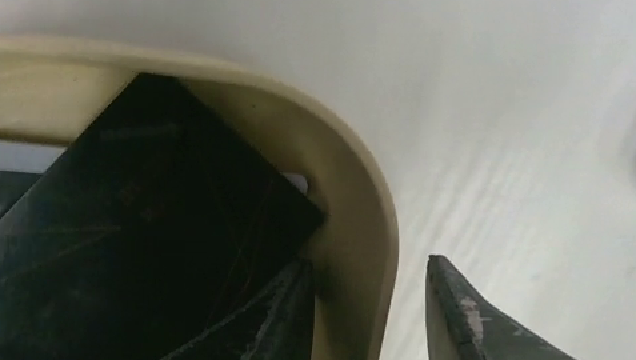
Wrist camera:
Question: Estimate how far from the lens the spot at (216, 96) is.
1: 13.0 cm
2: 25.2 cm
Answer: 1

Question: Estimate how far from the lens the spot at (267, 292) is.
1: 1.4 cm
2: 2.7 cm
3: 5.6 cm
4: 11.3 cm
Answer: 4

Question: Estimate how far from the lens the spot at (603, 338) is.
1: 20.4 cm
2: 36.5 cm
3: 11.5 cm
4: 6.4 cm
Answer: 1

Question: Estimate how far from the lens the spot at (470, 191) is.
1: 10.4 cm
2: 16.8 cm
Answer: 2

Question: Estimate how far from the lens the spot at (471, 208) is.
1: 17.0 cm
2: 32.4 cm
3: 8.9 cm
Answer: 1

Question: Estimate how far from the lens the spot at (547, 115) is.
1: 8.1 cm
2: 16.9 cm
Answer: 2

